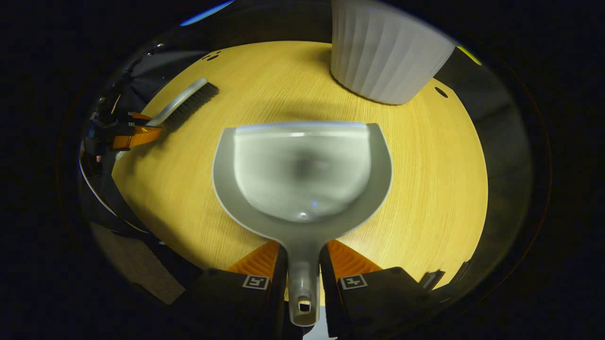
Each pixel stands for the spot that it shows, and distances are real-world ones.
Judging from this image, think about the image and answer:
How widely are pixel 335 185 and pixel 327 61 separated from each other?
1.073 ft

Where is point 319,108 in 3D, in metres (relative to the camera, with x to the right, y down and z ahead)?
(0.025, -0.118, 0.219)

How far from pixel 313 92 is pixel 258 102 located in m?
0.10

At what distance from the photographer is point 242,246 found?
0.17 meters

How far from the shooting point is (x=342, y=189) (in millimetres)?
172

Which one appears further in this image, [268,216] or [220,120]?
[220,120]

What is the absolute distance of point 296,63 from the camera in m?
0.26

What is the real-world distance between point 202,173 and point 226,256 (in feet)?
0.48

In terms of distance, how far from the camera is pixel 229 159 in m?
0.18

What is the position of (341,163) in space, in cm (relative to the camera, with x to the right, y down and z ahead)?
(4.6, -1.4, 17.8)

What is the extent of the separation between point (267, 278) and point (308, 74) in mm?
352

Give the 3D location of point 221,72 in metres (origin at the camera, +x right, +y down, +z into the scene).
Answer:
(-0.218, -0.306, 0.267)

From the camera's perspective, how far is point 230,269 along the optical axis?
78 mm

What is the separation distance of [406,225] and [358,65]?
26.6 centimetres

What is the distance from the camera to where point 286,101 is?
22.5 cm

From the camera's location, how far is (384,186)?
14.3 cm

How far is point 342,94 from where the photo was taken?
22.7 cm

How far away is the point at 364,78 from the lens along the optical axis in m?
0.17

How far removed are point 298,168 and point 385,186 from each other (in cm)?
10.3

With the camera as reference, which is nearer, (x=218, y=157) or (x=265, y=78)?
(x=218, y=157)

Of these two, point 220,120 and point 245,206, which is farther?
point 220,120
